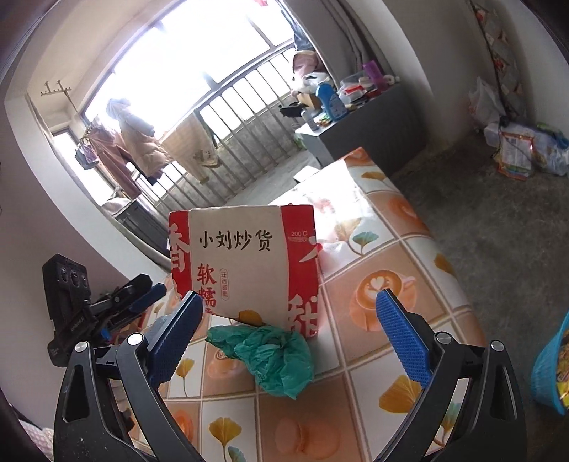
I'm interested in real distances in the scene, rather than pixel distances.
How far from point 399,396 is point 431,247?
0.14 meters

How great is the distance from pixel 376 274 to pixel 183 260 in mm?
183

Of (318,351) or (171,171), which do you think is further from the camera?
(171,171)

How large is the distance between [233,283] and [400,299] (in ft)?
0.46

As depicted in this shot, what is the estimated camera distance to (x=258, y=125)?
81.82 inches

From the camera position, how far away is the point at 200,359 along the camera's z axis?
9.62 inches

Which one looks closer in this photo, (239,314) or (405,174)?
(239,314)

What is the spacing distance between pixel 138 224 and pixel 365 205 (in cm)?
188.2

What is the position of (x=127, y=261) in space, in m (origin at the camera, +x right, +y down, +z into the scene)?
(-1.086, 0.183, 1.156)

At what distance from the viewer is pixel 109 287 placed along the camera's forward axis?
1.04 meters

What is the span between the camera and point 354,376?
0.444 ft

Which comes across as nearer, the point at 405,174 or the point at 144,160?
the point at 405,174

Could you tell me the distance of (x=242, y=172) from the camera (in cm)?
234.0

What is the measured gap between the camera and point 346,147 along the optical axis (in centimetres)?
94.0

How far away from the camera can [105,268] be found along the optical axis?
0.98 metres

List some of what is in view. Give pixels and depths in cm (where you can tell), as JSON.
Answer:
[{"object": "blue basket", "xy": [549, 370]}, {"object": "green bag", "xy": [270, 359]}, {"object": "paper bag", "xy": [245, 263], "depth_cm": 17.5}, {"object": "bench", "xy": [409, 284], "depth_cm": 16.1}]

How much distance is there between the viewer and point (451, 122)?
83.7 centimetres

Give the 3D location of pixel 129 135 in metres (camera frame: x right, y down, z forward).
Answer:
(-1.334, -0.811, 1.310)
